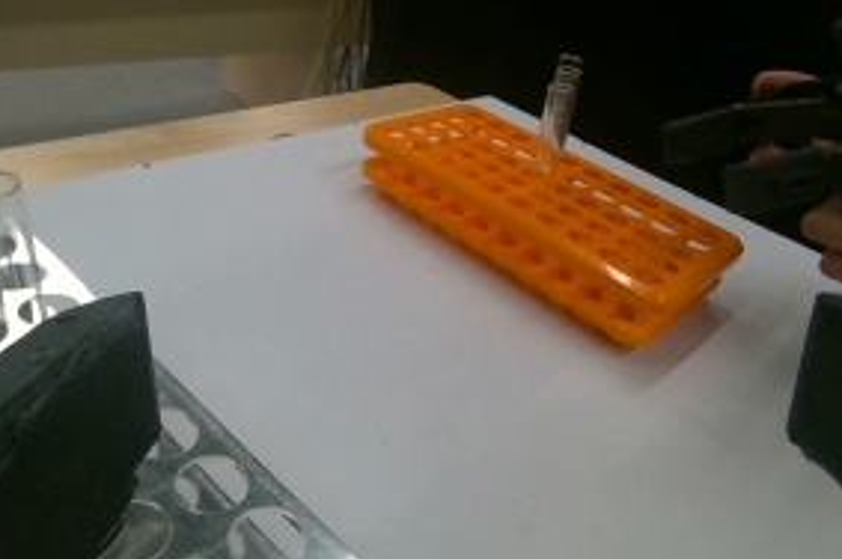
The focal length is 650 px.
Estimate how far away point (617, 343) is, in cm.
38.4
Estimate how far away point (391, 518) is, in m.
0.261
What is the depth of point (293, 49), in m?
1.837
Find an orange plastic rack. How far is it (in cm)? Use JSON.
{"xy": [620, 257], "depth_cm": 37.4}
